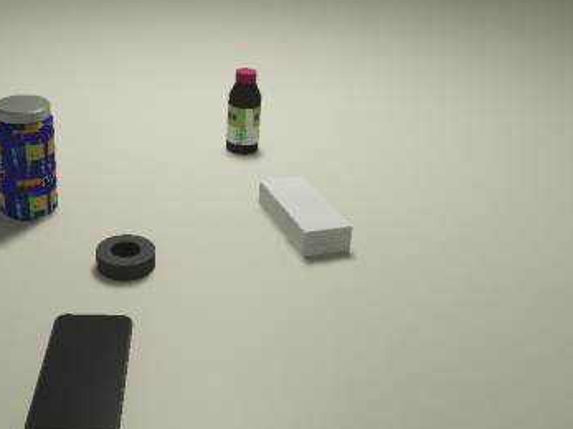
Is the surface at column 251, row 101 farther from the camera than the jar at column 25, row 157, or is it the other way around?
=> I think the surface at column 251, row 101.
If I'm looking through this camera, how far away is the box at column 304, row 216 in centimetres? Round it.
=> It's about 86 centimeters away.
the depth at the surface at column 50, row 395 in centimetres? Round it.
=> It's roughly 60 centimeters from the lens.
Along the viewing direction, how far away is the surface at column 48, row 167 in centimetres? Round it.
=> 84 centimeters.
